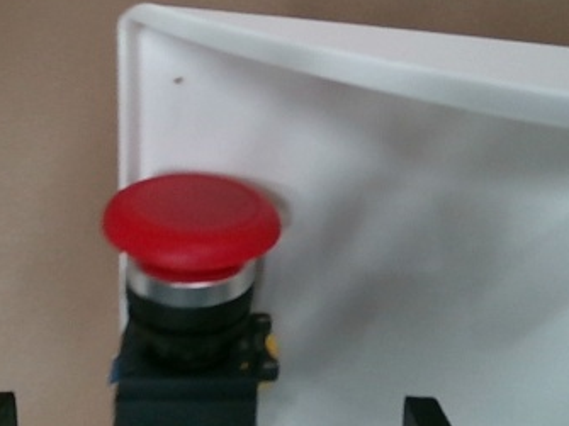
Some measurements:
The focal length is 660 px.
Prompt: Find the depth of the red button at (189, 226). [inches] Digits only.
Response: 6.5

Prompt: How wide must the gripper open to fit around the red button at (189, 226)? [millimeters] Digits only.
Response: 45

